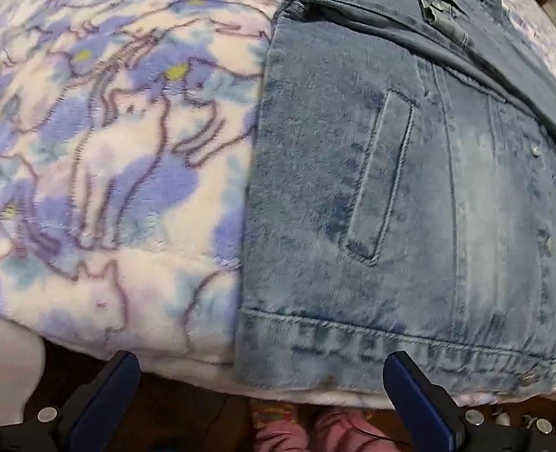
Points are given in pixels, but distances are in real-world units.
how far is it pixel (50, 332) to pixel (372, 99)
25.5 cm
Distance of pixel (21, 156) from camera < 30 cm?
Yes
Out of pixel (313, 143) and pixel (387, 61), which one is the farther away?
Pixel (387, 61)
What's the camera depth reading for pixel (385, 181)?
16.9 cm
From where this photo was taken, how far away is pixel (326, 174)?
16.1 cm
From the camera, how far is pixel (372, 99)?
18.2 cm
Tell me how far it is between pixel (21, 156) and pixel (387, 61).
27.5 cm
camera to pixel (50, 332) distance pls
12.4 cm
